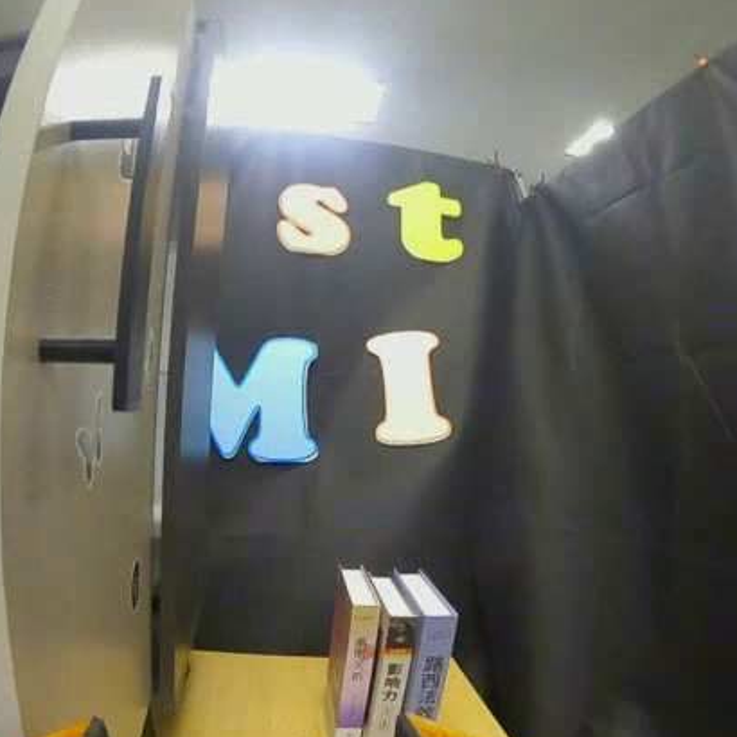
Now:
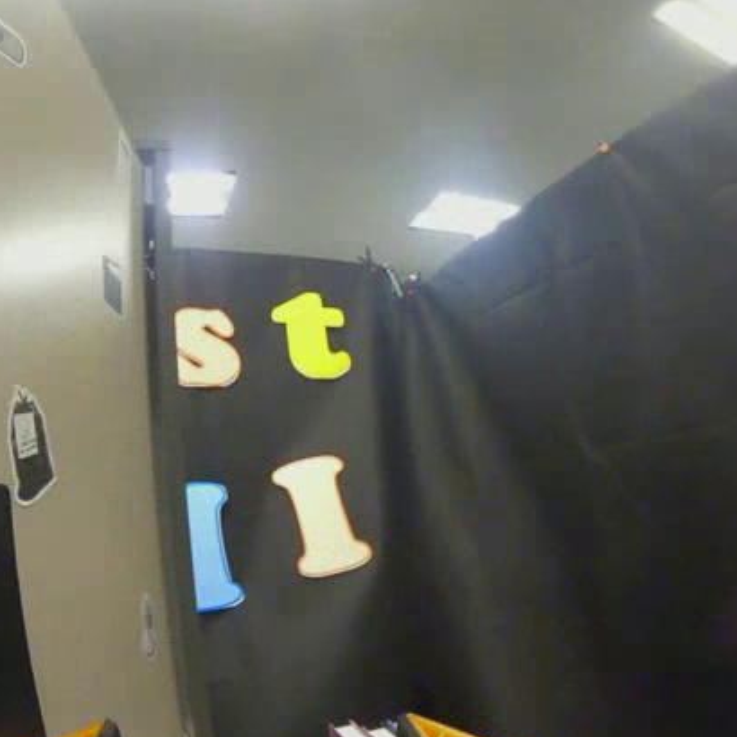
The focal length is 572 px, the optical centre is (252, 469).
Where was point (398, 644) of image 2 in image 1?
[460, 521]
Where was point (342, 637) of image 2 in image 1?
[407, 507]
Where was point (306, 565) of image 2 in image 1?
[384, 432]
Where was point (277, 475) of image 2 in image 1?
[371, 343]
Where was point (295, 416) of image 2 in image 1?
[399, 291]
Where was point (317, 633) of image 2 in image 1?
[382, 500]
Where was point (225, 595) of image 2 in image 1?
[297, 450]
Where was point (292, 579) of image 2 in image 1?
[367, 444]
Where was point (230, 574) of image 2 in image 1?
[308, 430]
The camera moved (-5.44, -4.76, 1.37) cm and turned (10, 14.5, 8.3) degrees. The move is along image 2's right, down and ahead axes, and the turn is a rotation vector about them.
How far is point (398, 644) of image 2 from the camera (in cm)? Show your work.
In image 1: (460, 521)
Lens distortion: too large to triangulate
Depth by eye ≈ 47.2 cm
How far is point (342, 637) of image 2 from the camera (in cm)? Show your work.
In image 1: (407, 507)
Lens distortion: too large to triangulate
Depth by eye ≈ 46.5 cm
